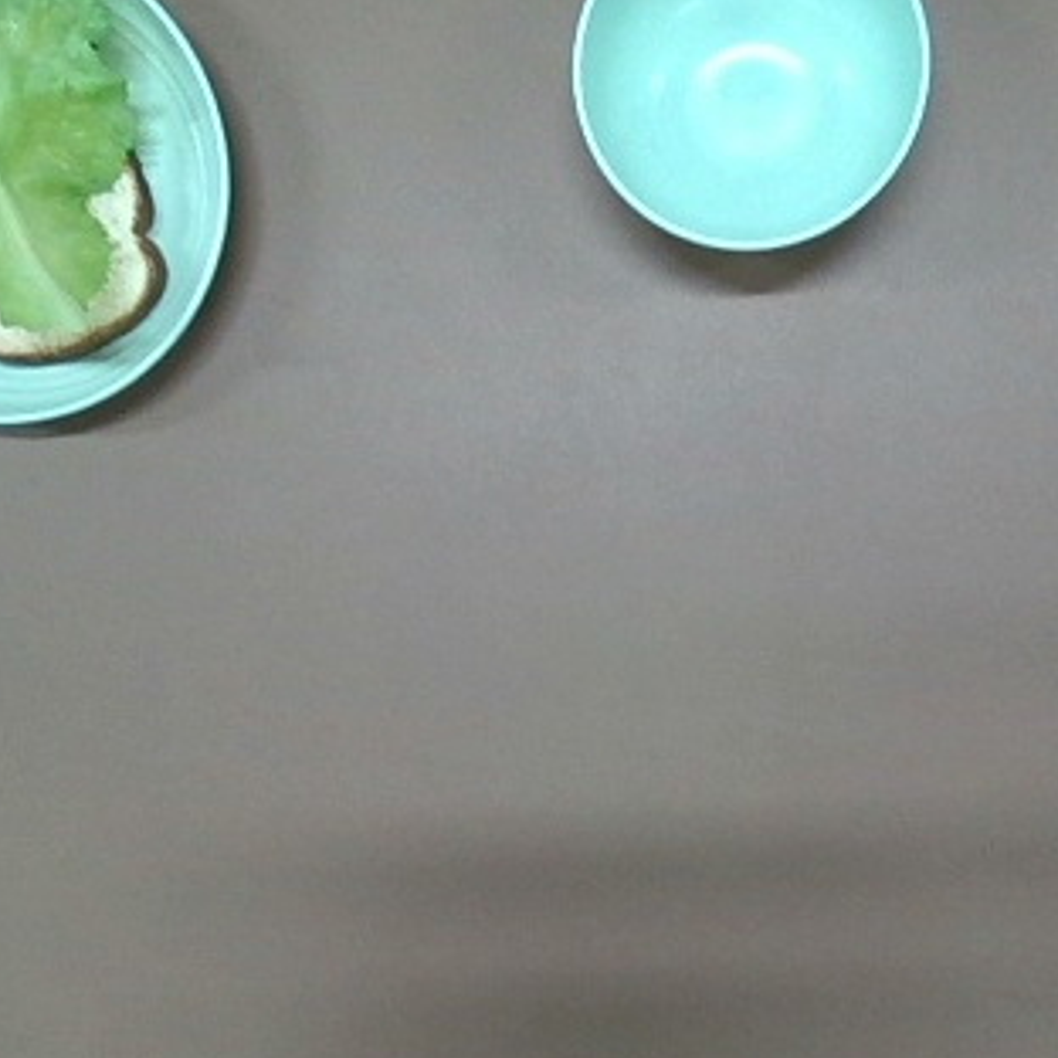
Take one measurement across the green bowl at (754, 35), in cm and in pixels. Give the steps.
Physical size ~ 13.6 cm
Edges: (574, 66), (927, 66)
Size in the image = 927 - 574 = 353 px
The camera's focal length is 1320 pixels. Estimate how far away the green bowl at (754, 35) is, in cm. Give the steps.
Depth = focal length * physical size / size in the image = 1320 * 13.6 / 353 = 50.9 cm
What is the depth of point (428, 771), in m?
0.581
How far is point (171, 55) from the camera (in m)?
0.536
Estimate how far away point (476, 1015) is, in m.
0.594
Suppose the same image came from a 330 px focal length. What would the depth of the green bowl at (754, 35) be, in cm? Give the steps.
Depth = focal length * physical size / size in the image = 330 * 13.6 / 353 = 12.7 cm
